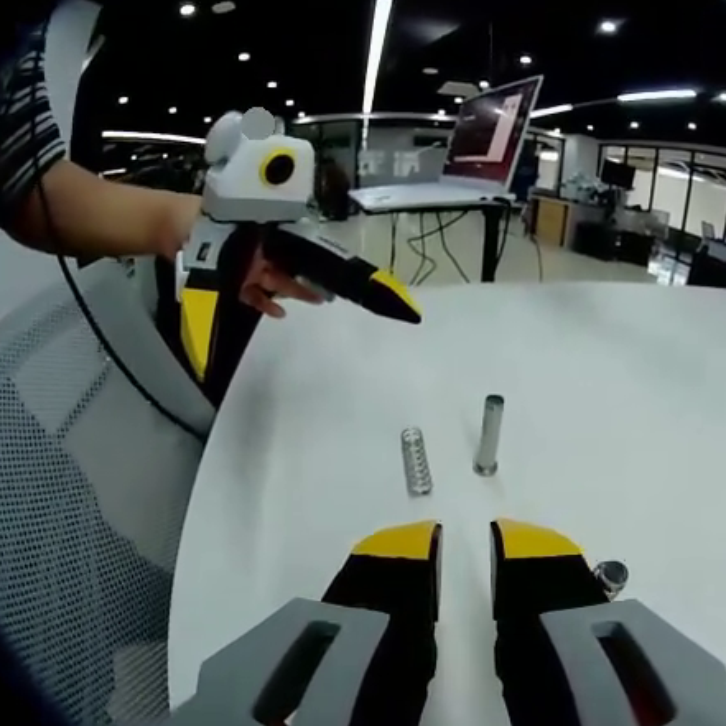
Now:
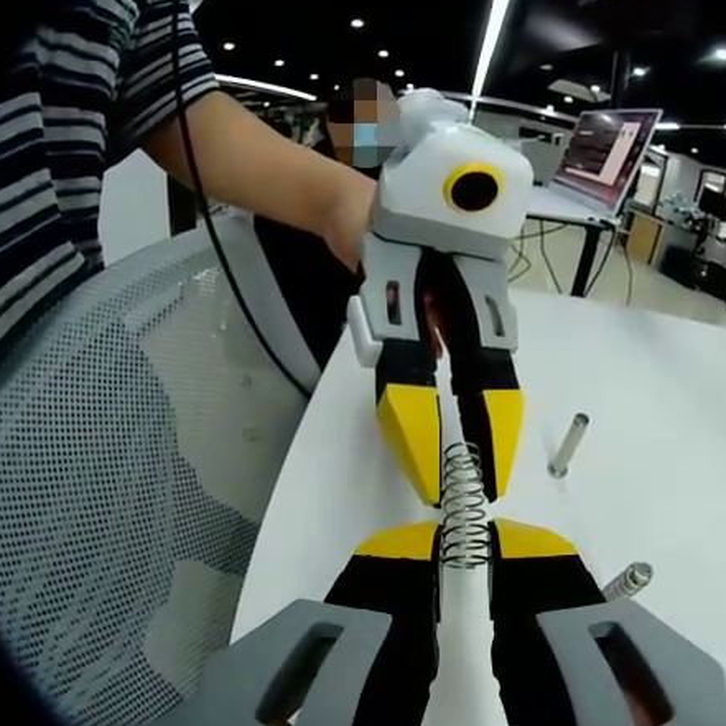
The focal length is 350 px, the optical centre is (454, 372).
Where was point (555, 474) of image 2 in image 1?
[485, 473]
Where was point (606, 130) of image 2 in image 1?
[488, 111]
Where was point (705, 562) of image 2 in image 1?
[688, 522]
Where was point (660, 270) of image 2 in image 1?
[574, 249]
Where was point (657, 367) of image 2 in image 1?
[582, 332]
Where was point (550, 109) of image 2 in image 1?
[442, 113]
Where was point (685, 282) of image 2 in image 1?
[601, 256]
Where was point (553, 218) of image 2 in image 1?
[446, 205]
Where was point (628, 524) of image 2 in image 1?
[584, 503]
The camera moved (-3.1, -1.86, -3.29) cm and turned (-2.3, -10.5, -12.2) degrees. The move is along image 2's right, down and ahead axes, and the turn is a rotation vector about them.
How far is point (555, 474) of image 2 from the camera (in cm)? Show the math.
Match in image 1: (485, 473)
Lens distortion: too large to triangulate
Depth ≈ 26.0 cm
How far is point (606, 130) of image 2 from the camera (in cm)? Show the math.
Match in image 1: (488, 111)
Lens distortion: too large to triangulate
Depth ≈ 57.0 cm
